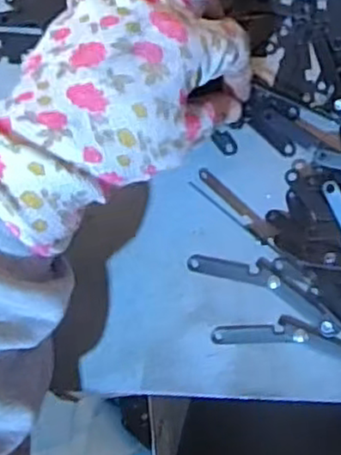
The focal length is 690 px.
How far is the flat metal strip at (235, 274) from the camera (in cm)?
37.0
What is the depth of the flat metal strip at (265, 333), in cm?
36.7
